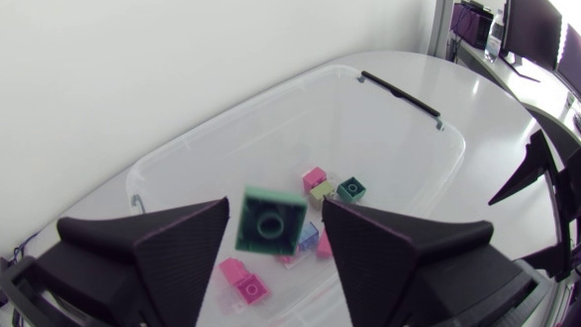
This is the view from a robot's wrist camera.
Which one is deeper in the image, the teal brick @ (x=269, y=221) or the spot at (x=311, y=115)? Answer: the spot at (x=311, y=115)
Which one is deeper in the image, the spot at (x=253, y=25) or the spot at (x=296, y=325)? Answer: the spot at (x=253, y=25)
Which one is deeper in the image, the spot at (x=306, y=176) or the spot at (x=273, y=315)? Answer: the spot at (x=306, y=176)
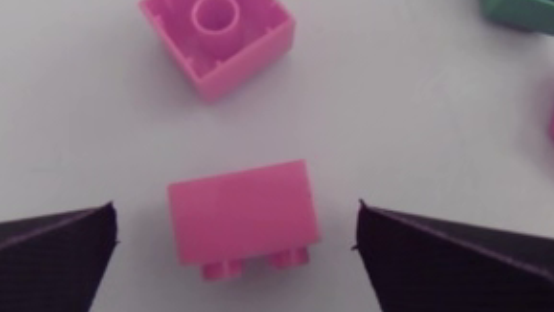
Which one is deeper in the image, the spot at (x=71, y=113) or the spot at (x=424, y=259)? Answer: the spot at (x=71, y=113)
Which one is deeper in the image, the spot at (x=462, y=102) or the end brick @ (x=244, y=217)? Answer: the spot at (x=462, y=102)
Which one is deeper in the image, the spot at (x=234, y=253) or the spot at (x=175, y=265)? Answer: the spot at (x=175, y=265)
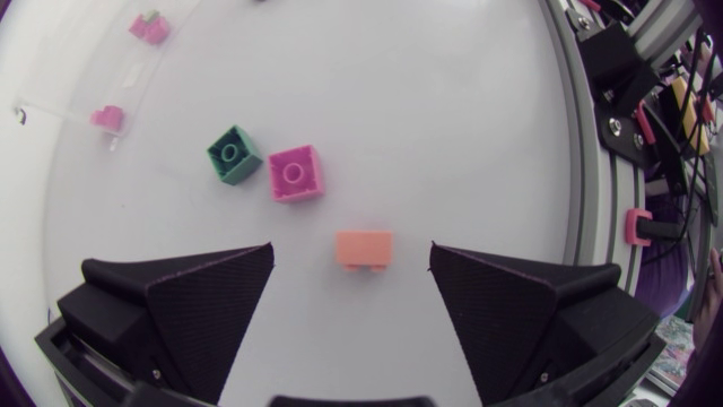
Which one is deeper in the image, the orange brick @ (x=365, y=249) or the spot at (x=174, y=348)? Answer: the orange brick @ (x=365, y=249)
Which one is deeper in the image, the spot at (x=292, y=256) or the spot at (x=449, y=279)? Answer: the spot at (x=292, y=256)
Which one is deeper in the image, the spot at (x=547, y=79) or the spot at (x=197, y=34)? Answer: the spot at (x=197, y=34)
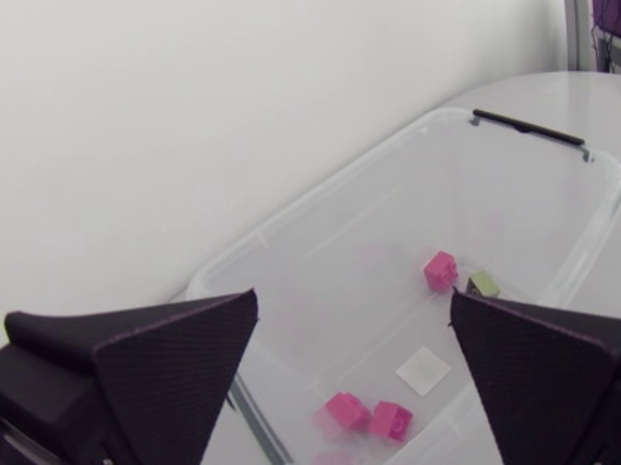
Which one is deeper in the image, the spot at (x=595, y=140) or the container @ (x=323, y=253)? Answer: the spot at (x=595, y=140)
Which one is deeper in the image, the spot at (x=417, y=191) or the spot at (x=260, y=393)? Answer: the spot at (x=417, y=191)
Which one is deeper in the image, the spot at (x=327, y=409) or the spot at (x=166, y=337)? Answer: the spot at (x=327, y=409)
